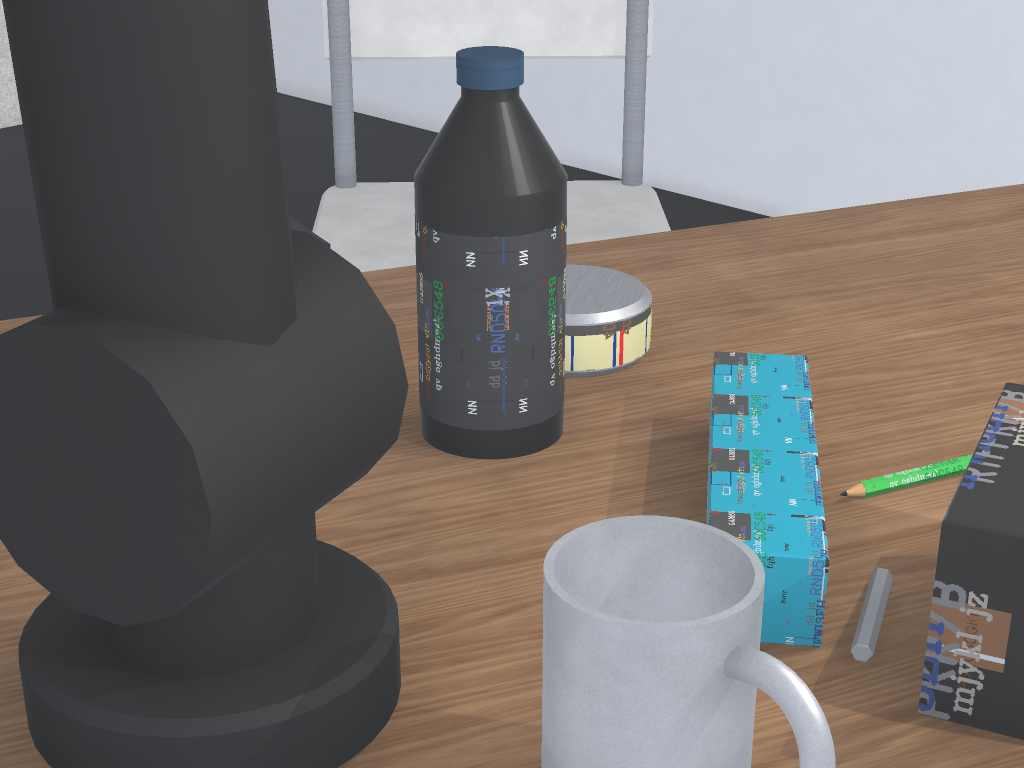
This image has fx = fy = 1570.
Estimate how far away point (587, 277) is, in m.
0.863
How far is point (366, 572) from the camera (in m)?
0.574
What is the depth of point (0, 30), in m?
4.090
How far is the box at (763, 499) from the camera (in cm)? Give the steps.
Actual size ≈ 4.5 cm
Edge pixels: (707, 499), (822, 499)
Size in the image = 822 - 707 = 115 px
Depth = focal length × actual size / size in the image = 1570 × 4.5 / 115 = 61.4 cm
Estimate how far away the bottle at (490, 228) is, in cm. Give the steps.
Actual size ≈ 18.8 cm
Edge pixels: (490, 46), (490, 458)
Size in the image = 458 - 46 = 412 px
Depth = focal length × actual size / size in the image = 1570 × 18.8 / 412 = 71.6 cm
